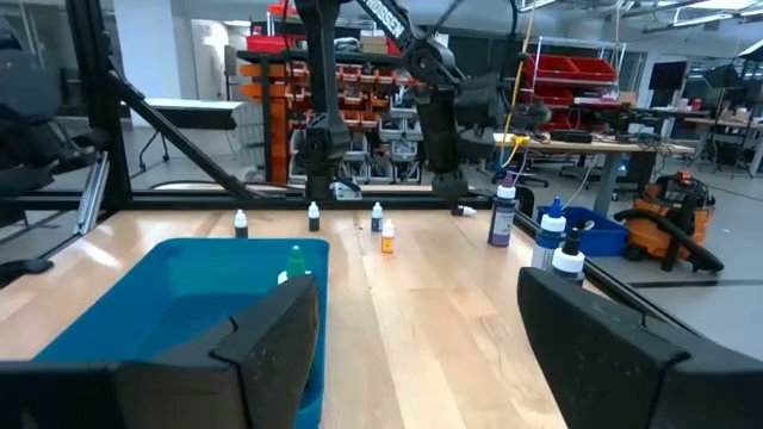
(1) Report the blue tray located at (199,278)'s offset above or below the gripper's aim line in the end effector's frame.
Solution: 16.5 cm down.
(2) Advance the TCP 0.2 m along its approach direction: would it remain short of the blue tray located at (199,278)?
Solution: Yes.
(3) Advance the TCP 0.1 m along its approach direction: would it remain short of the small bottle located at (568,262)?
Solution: Yes.
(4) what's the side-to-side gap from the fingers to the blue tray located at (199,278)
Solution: 22.1 cm left.
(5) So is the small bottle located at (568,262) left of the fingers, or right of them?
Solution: Right.
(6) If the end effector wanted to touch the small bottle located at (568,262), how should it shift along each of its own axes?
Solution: 16.8 cm right; 11.6 cm down; 23.5 cm forward.
